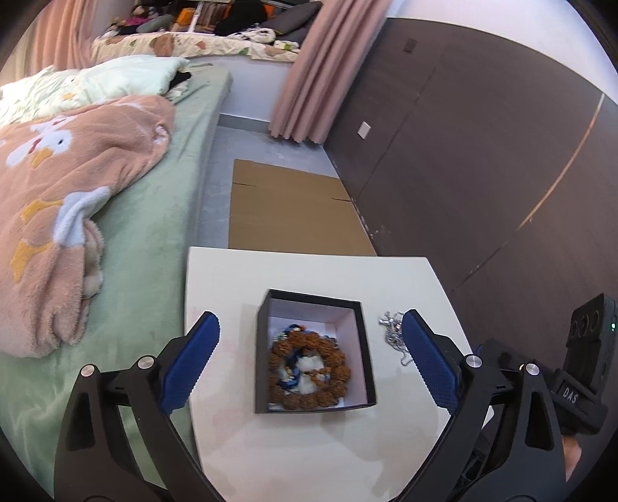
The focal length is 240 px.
camera to the surface at x=265, y=77 distance pls
=> 50.1 inches
Quick check: how far is the surface at x=423, y=136 from the surface at x=338, y=214?
=> 23.6 inches
Is it the case that the surface at x=300, y=446 is closer to the camera than the surface at x=338, y=214?
=> Yes
